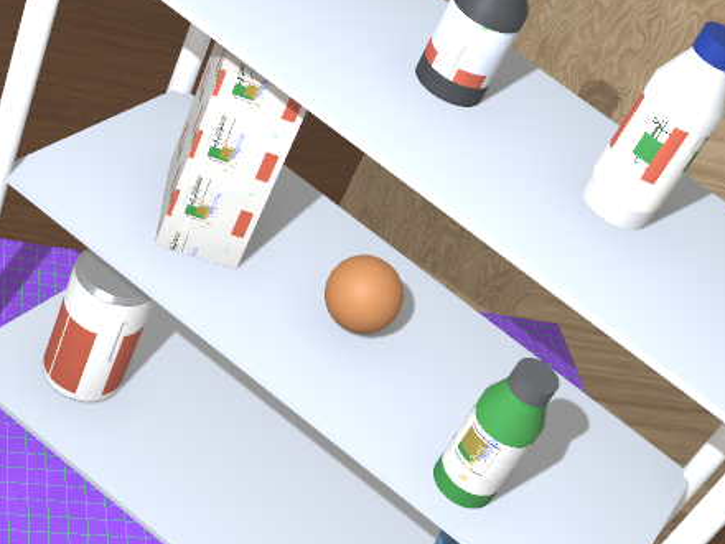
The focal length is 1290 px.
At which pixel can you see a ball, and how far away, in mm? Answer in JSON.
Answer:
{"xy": [363, 294], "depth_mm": 898}

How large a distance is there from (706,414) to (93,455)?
0.971 metres

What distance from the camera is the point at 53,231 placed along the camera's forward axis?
2.198 metres

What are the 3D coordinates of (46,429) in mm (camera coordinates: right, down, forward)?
(-249, 124, 1023)

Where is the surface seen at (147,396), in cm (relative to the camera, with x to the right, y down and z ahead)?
(-18.1, 10.5, 108.9)

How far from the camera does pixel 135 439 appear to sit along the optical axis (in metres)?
1.050

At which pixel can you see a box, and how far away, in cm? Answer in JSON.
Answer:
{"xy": [226, 160], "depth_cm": 87.4}

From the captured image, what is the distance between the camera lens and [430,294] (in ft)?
3.295

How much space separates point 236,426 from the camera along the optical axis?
1.102 m

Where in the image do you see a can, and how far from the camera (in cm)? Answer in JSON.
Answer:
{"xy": [94, 330], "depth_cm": 100.1}

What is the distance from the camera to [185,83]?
1064mm

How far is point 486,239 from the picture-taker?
0.730 meters

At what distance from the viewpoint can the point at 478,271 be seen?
1.590 meters

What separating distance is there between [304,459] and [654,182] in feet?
1.503

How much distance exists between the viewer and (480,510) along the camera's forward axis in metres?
0.855

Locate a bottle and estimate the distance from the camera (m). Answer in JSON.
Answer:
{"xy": [496, 434], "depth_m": 0.808}
